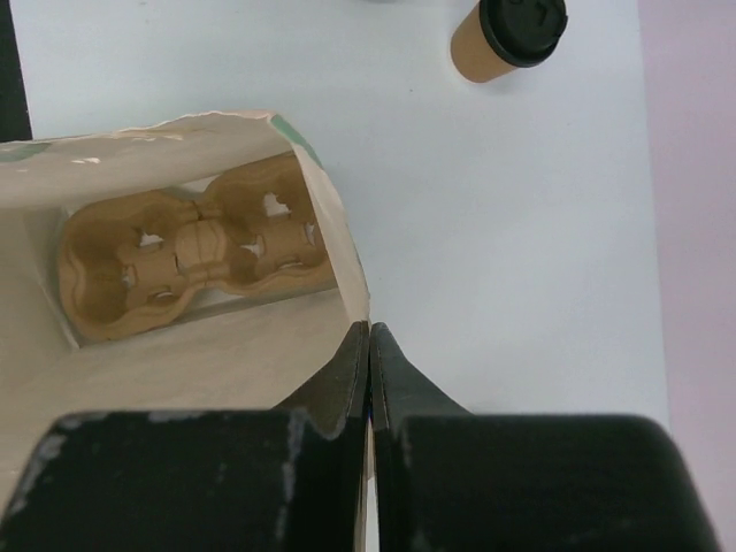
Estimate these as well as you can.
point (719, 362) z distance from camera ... 55.6 cm.
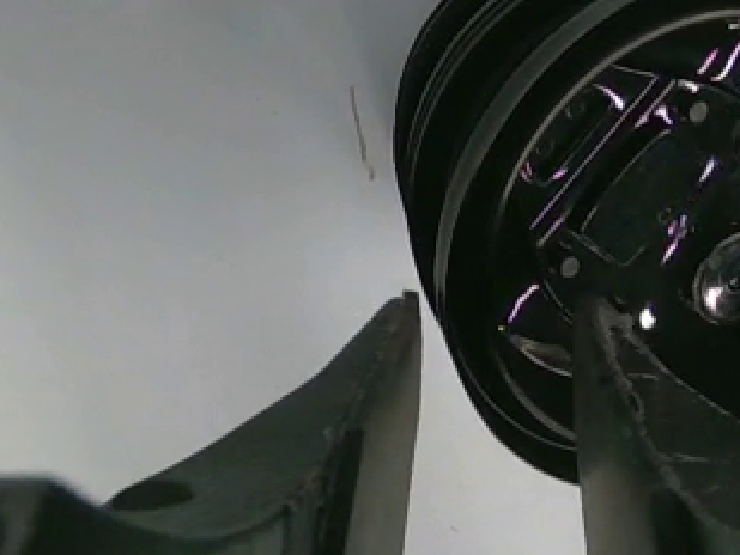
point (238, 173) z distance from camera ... 24.4 cm.
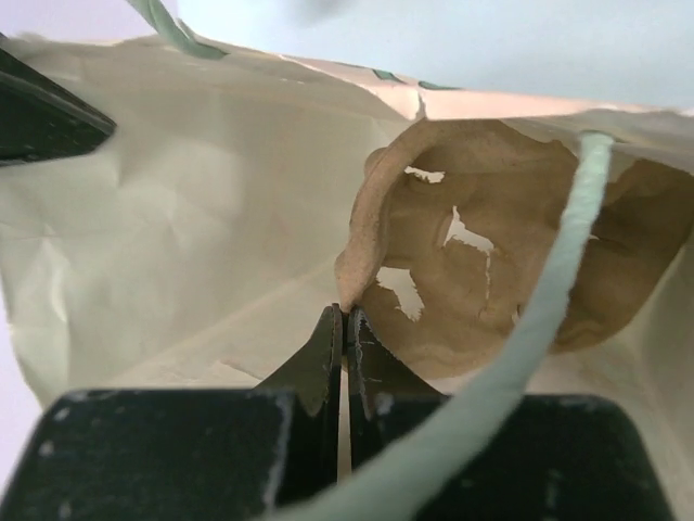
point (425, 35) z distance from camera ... 36.9 cm.
